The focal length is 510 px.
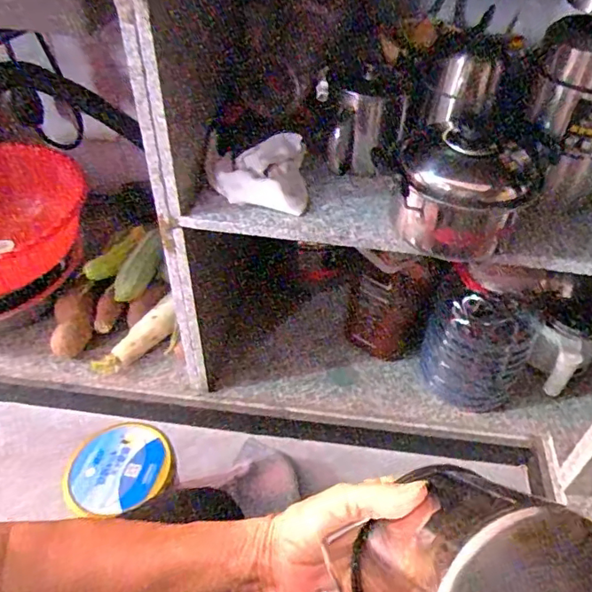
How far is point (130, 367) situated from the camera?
0.917 metres

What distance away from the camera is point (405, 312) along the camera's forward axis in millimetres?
884

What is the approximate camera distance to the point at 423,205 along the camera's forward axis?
1.793ft

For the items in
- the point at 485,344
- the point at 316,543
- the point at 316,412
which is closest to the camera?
the point at 316,543

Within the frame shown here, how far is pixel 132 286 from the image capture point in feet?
3.144

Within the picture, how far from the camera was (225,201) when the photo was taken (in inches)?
25.59

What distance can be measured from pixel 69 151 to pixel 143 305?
42.1cm

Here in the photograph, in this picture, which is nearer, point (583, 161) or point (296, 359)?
point (583, 161)

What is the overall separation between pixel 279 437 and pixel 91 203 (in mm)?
752

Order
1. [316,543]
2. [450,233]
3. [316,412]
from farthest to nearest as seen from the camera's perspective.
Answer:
[316,412], [450,233], [316,543]

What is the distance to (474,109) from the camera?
0.616 m

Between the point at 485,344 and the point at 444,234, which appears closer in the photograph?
the point at 444,234

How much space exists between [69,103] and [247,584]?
3.097 feet

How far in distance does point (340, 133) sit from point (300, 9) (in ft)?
0.887

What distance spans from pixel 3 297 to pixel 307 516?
31.06 inches

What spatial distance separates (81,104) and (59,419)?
58.3cm

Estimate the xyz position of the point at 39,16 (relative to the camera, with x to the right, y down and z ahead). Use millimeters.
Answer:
(-266, -292, 538)

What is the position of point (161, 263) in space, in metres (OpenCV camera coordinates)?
(-0.240, -0.061, 0.947)

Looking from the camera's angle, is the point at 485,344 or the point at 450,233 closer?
the point at 450,233

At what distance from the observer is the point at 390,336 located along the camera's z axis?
2.969 ft

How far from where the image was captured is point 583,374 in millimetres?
865

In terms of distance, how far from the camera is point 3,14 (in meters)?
0.548

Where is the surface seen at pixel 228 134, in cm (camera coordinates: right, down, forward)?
(-10.1, -24.5, 77.4)
